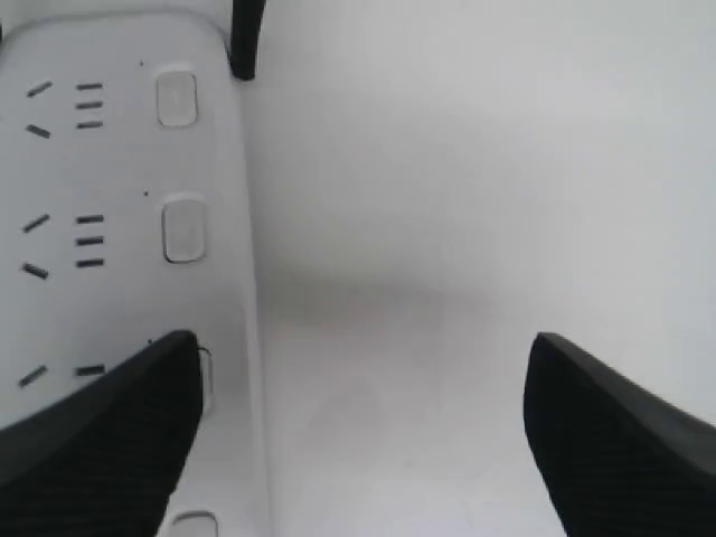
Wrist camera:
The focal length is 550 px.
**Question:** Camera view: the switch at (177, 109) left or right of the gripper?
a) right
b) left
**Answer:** b

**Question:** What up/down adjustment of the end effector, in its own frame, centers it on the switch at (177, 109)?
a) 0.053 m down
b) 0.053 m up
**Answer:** b

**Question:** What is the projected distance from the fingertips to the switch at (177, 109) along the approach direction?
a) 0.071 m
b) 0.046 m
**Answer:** a

